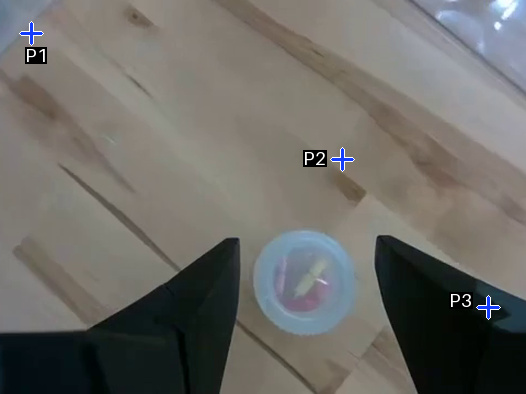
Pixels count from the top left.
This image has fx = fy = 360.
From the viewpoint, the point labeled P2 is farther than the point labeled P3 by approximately 11.2 centimeters.
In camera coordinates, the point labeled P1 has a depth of 19.5 centimeters.
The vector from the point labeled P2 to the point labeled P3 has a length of 11.9 centimeters.
